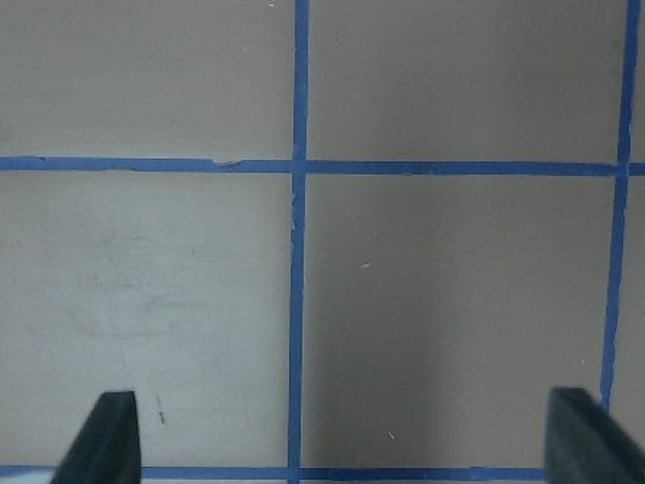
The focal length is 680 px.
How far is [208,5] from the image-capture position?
18.95 inches

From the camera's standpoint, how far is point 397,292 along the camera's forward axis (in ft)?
1.682

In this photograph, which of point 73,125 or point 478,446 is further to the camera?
point 478,446

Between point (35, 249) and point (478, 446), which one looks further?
point (478, 446)

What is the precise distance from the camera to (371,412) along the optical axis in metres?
0.523

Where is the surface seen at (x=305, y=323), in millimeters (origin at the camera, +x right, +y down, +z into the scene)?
(-13, 61, 512)

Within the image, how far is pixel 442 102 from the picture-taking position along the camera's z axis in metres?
0.498

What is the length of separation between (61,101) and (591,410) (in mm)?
446

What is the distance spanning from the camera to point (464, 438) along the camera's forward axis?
1.735 feet

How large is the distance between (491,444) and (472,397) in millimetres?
40

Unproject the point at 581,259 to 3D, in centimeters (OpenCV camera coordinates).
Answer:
(19.3, 1.3, 51.6)

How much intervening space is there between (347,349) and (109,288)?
0.606 ft

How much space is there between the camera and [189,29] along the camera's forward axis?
48.3 cm

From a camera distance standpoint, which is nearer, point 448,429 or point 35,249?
point 35,249

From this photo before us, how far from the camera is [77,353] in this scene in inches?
19.94

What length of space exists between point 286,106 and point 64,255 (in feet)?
0.648

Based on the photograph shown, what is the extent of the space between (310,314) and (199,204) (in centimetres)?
11.6

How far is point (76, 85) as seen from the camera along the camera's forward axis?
48.3 cm

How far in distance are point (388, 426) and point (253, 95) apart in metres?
0.270

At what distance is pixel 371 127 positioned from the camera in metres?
0.497

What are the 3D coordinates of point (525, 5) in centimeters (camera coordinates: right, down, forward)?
(14.5, -16.9, 49.2)
